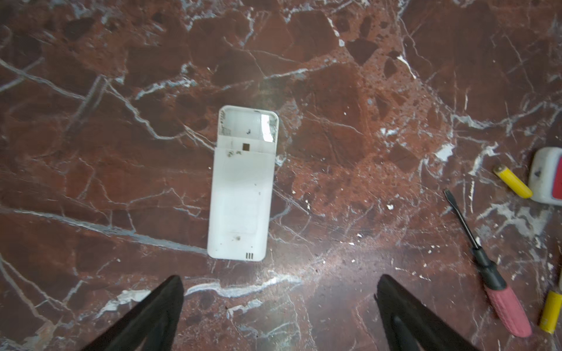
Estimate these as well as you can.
To be in line with the screwdriver at 508,307, the fingertips should slide 23.7 cm right.
In the pointing direction, the distance still to close between the jaws and the screwdriver at 508,307 is 6.0 cm.
